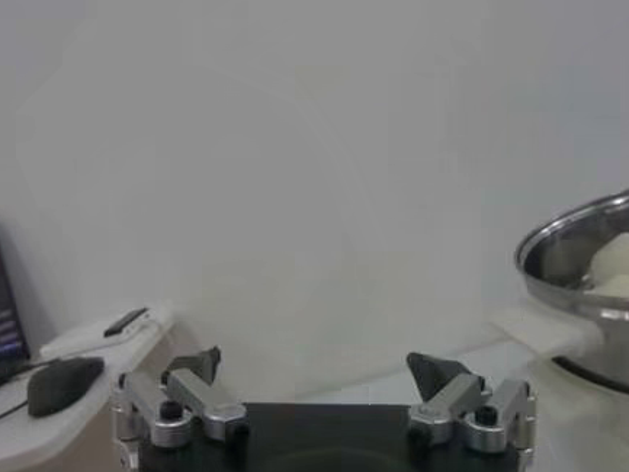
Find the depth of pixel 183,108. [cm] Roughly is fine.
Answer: Around 71 cm.
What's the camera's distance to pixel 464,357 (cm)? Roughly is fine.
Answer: Around 72 cm.
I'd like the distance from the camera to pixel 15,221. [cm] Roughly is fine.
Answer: Around 76 cm.
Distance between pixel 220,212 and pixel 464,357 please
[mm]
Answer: Around 429 mm.
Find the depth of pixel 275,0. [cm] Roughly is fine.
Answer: Around 67 cm.
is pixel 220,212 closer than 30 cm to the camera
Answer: No.
